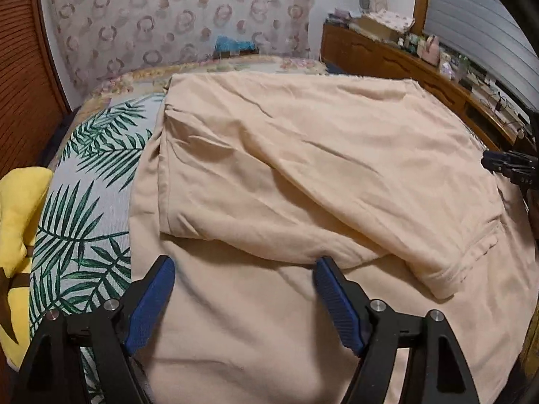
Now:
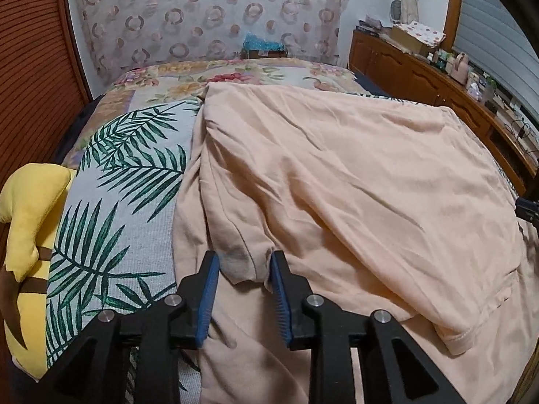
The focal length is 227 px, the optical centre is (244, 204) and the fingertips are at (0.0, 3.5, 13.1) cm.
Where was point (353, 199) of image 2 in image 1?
[305, 153]
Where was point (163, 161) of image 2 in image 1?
[133, 143]
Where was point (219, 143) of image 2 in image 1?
[177, 120]
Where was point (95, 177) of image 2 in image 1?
[74, 164]
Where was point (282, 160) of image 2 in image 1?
[235, 127]
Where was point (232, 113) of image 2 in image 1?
[191, 96]
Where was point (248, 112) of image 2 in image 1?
[206, 94]
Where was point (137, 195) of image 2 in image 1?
[111, 172]
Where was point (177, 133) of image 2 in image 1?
[145, 120]
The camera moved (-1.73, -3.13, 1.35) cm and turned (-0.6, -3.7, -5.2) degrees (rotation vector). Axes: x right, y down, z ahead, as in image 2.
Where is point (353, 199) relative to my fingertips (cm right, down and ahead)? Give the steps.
Match in image 1: (305, 153)
Lens distortion: small
Without the rotation = (305, 153) rotated by (0.6, 3.7, 5.2) degrees = (326, 156)
Parallax in y = 156 - 199 = -43 px
Pixels from centre = 156 - 204 = -48 px
Depth = (focal length * move down - pixels from centre * move ahead) / parallax = (227 * (-3.13) - (-48) * 1.35) / (-43) = (-710.51 - (-64.8)) / (-43) = -645.71 / (-43) = 15.0 cm
Right of the camera ≈ 7.9 cm
Down from the camera ≈ -0.3 cm
From the fingertips = (right, down, depth) - fingertips = (7.9, -0.3, 15.0) - (0.0, 3.5, 13.1) = (7.9, -3.8, 1.9) cm
Would closing now pinch that exact spot? no
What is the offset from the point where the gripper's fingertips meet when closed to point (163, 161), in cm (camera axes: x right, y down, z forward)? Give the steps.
Match in image 1: (133, 143)
Lens distortion: too large to triangulate
Depth ≈ 18.0 cm
Right of the camera ≈ -6.9 cm
Down from the camera ≈ -3.7 cm
From the fingertips = (right, down, depth) - fingertips = (-6.9, -3.7, 18.0) - (0.0, 3.5, 13.1) = (-6.9, -7.2, 4.9) cm
Would closing now pinch that exact spot? no
